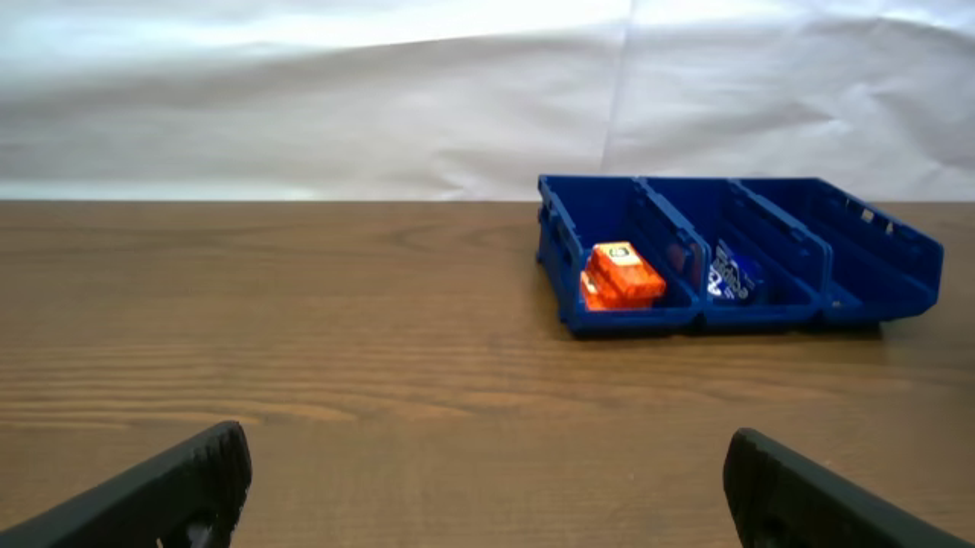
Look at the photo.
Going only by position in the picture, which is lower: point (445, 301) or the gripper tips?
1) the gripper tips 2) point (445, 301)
1)
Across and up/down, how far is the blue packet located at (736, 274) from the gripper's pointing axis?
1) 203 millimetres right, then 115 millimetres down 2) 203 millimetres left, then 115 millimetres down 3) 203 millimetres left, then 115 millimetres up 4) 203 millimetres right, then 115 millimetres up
1)
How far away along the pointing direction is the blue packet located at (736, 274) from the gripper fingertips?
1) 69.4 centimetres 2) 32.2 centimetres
2)
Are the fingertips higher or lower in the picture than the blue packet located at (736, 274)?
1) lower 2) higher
1)
